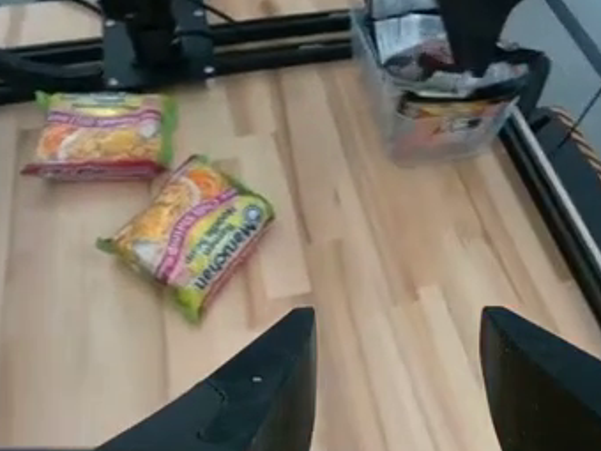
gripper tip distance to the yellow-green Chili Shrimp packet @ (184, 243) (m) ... 0.440
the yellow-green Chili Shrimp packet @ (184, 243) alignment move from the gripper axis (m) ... 0.161 left; 0.136 down
